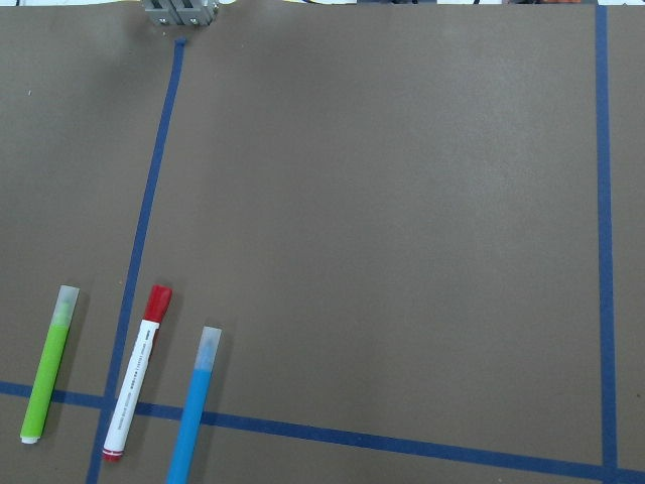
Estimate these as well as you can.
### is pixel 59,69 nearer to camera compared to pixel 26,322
No.

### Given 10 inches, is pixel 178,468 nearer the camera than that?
No.

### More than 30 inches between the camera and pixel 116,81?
No.

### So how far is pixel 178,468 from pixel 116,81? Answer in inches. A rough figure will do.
15 inches.

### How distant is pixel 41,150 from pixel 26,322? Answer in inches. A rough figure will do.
7 inches.

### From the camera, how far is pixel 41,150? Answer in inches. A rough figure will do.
18 inches.

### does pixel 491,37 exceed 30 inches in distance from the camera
No.

